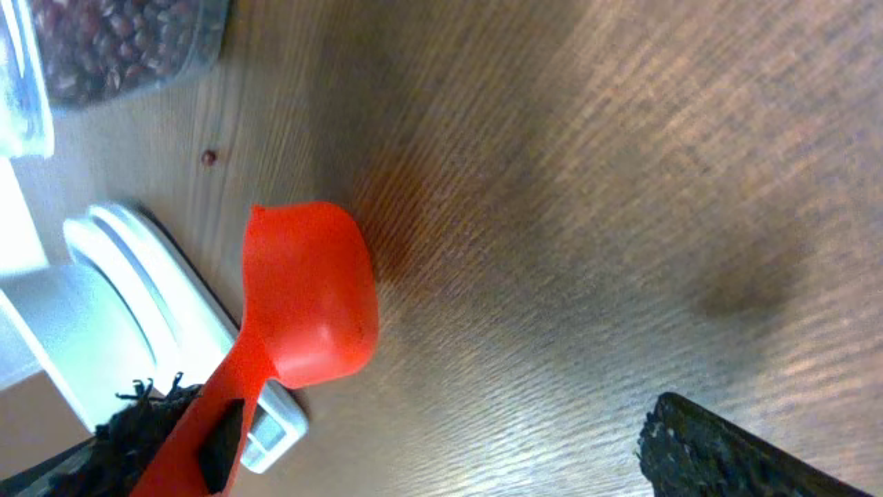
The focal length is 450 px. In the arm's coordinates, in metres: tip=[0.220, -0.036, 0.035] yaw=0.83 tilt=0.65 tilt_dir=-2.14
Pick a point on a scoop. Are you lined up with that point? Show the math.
Scoop: at (305, 344)
Spot straight below the gripper: (538, 303)
Offset right in the image ≈ -0.054 m
Offset up in the image ≈ -0.015 m
Image right, in the arm's axes = (cos(yaw), sin(yaw)) = (cos(0.83), sin(0.83)) = (0.675, 0.738)
Image up, in the arm's axes = (-sin(yaw), cos(yaw)) = (-0.738, 0.675)
Move = offset right * image right + offset up * image up = -0.054 * (0.675, 0.738) + (-0.015) * (-0.738, 0.675) = (-0.025, -0.050) m
Goal = tip + move = (0.220, -0.036) + (-0.025, -0.050) = (0.195, -0.086) m
Distance to move = sqrt((-0.025)^2 + (-0.050)^2) = 0.056 m
Lined up (within 0.02 m)? 0.056 >= 0.02, so no
